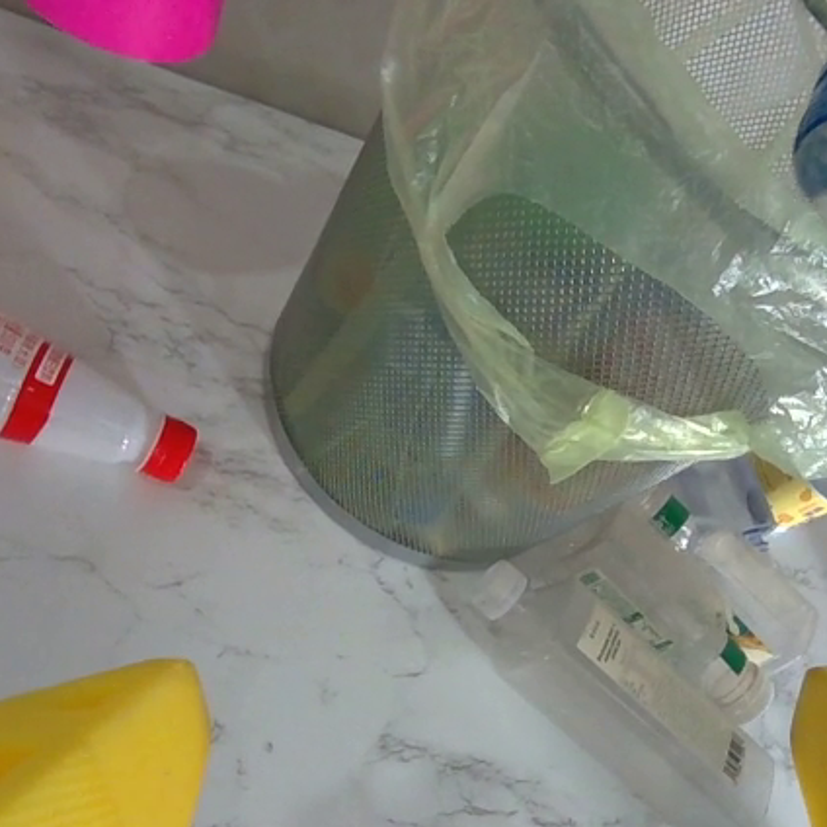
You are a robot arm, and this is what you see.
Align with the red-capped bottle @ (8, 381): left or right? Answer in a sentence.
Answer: To line up with the red-capped bottle @ (8, 381), the gripper must shift left.
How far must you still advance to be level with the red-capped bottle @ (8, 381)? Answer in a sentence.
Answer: The approach-axis offset between the TCP and the red-capped bottle @ (8, 381) is 21.6 cm.
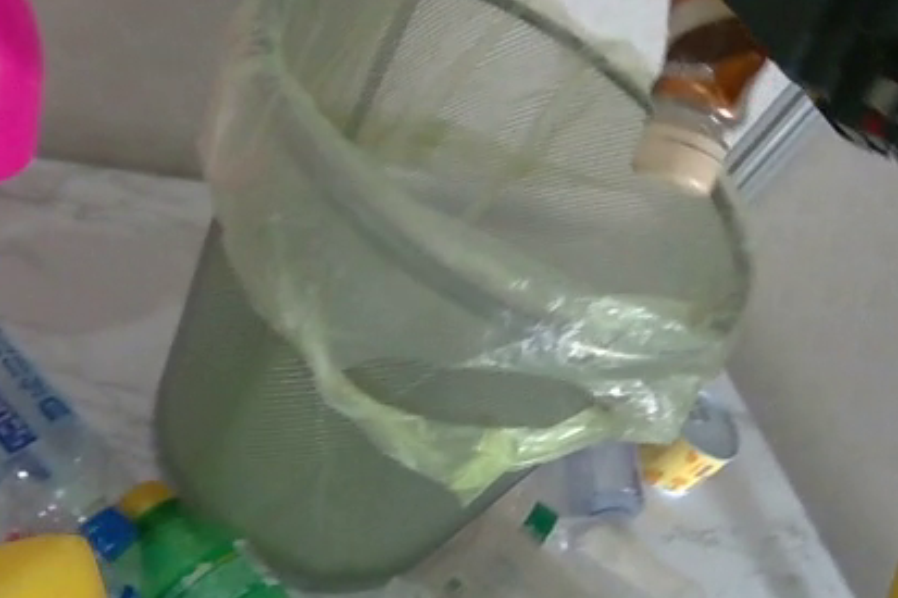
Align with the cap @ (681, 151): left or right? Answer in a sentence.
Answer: To line up with the cap @ (681, 151), the gripper must shift right.
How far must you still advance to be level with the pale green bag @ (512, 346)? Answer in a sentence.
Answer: The approach-axis offset between the TCP and the pale green bag @ (512, 346) is 18.8 cm.
